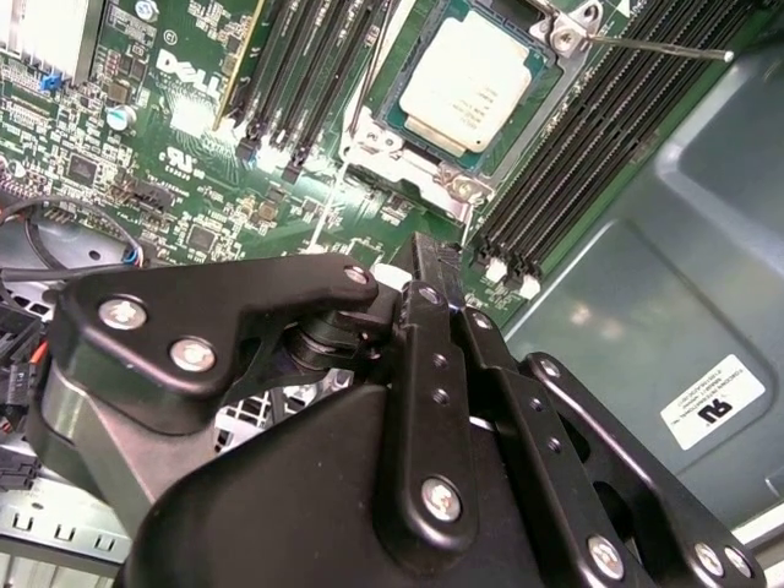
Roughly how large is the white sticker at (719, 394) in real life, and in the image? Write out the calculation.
Real size: about 2.9 cm
Edges: (672, 430), (750, 371)
Apparent size = sqrt((750 - 672)^2 + (430 - 371)^2) = 98 px
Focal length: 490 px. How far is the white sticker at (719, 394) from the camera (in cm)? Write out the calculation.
Distance from the camera = focal length * real size / apparent size = 490 * 2.9 / 98 = 14.5 cm
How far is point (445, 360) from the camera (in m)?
0.10
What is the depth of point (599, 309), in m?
0.21
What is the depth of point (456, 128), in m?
0.20
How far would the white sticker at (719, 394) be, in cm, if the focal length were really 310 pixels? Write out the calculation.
Distance from the camera = focal length * real size / apparent size = 310 * 2.9 / 98 = 9.2 cm
